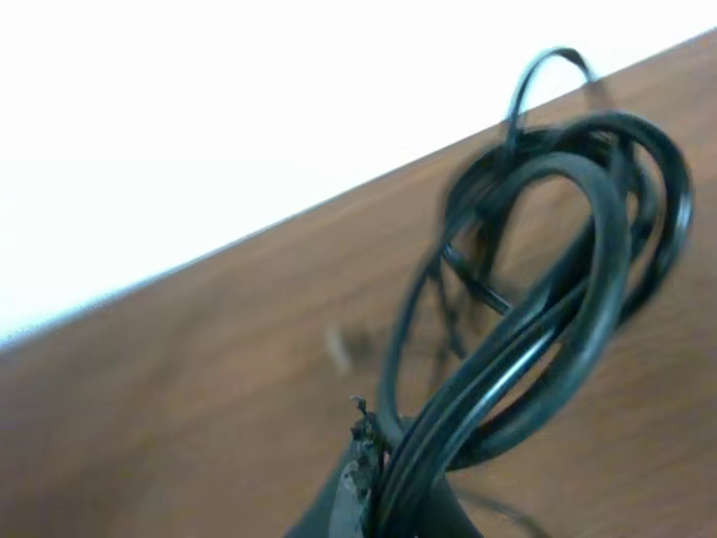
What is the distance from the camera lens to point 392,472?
7.0 centimetres

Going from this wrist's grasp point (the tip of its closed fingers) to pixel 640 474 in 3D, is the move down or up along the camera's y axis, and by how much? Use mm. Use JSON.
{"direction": "down", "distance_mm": 77}

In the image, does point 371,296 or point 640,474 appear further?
point 371,296

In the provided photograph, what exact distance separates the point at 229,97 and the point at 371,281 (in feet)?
0.550

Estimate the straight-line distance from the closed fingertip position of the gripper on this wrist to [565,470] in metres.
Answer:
0.213

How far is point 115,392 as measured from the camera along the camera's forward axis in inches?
15.20

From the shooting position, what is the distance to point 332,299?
1.232 feet

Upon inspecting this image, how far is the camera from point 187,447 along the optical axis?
34.0 cm

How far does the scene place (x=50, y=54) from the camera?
303 mm

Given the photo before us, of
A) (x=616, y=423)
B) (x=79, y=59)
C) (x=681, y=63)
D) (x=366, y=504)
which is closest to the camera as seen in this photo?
(x=366, y=504)

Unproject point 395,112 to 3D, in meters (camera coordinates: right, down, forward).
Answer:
(0.031, -0.130, 0.402)

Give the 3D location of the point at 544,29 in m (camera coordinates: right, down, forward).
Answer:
(0.153, -0.197, 0.384)

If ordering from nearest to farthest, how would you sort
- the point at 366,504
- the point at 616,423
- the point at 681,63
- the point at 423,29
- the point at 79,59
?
1. the point at 366,504
2. the point at 616,423
3. the point at 79,59
4. the point at 423,29
5. the point at 681,63

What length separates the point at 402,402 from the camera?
1.024ft

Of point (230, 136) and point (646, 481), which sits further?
point (230, 136)

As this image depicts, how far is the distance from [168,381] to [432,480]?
0.350 metres

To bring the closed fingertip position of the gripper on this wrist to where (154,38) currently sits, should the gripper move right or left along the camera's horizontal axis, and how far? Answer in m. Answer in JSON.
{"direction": "left", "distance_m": 0.133}

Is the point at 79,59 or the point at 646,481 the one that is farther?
the point at 79,59

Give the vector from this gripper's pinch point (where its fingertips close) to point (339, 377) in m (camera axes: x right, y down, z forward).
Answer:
(-0.019, 0.040, 0.241)

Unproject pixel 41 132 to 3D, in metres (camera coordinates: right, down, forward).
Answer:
(-0.207, -0.090, 0.333)

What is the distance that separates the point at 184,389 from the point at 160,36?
0.241 meters

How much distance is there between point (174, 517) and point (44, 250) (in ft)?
0.754

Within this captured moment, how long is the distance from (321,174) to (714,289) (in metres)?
0.306

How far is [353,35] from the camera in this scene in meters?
0.345

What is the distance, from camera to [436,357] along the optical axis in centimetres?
32.2

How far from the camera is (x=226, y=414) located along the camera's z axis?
0.346 metres

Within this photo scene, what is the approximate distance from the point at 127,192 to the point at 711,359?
16.34 inches
